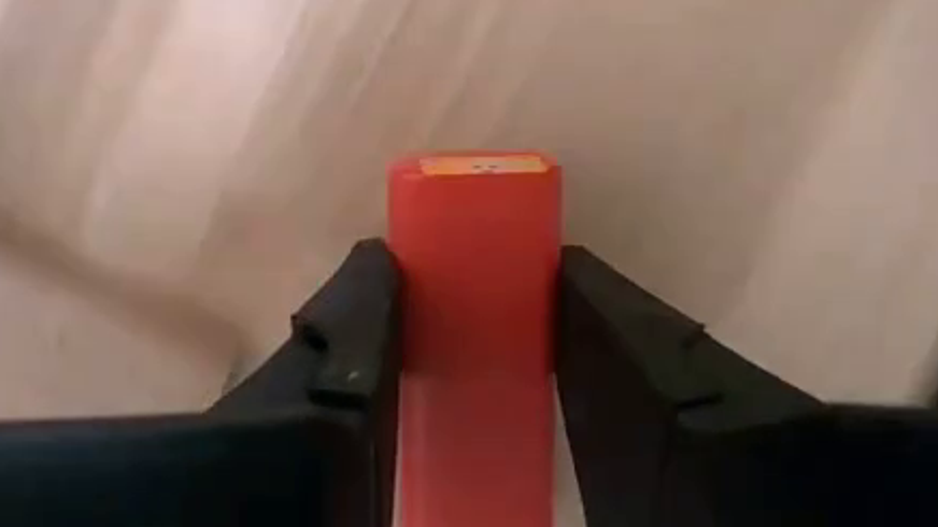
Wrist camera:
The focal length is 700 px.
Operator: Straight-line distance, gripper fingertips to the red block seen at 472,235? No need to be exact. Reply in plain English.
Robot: Measured from the fingertips, the red block seen at 472,235 is 2 centimetres away.
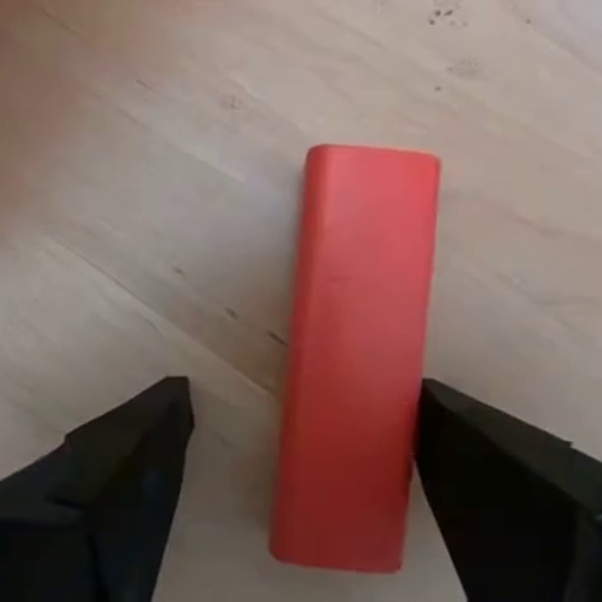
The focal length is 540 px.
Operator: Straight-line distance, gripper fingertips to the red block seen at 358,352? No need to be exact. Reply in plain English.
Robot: Measured from the fingertips, the red block seen at 358,352 is 2 centimetres away.
